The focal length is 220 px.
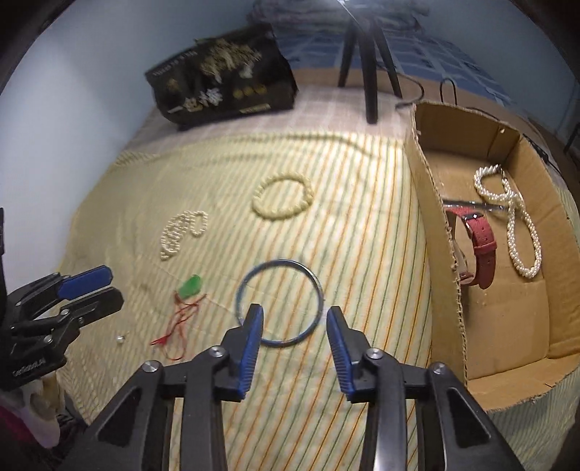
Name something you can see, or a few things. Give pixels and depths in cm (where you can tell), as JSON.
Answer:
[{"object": "black printed bag", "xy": [220, 83], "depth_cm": 25.7}, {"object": "cardboard box", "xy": [428, 203], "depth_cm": 14.3}, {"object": "pearl strand", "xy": [515, 217]}, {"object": "loose pearl earring", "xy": [120, 339], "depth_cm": 18.6}, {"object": "red watch", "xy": [480, 246], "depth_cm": 10.0}, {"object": "red cord", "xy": [179, 318]}]

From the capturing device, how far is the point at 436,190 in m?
0.117

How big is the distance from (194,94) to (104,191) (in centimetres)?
26.1

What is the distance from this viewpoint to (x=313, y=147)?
0.779 ft

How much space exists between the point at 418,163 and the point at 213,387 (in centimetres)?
19.6

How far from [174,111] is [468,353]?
0.508 meters

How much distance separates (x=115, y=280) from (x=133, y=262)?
0.135 ft

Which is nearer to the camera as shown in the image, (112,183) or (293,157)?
(293,157)

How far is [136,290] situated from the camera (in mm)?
209

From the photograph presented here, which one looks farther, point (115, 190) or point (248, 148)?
point (115, 190)

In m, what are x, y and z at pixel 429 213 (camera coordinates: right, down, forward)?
(0.106, -0.029, 0.148)

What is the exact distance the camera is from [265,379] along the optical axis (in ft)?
0.493

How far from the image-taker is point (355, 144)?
0.736ft

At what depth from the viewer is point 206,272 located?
199 mm

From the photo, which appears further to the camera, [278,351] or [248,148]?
[248,148]

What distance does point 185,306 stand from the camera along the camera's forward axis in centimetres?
18.9

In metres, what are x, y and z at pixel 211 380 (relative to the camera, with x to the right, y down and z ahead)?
(-0.026, 0.042, 0.061)

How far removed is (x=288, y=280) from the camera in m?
0.180
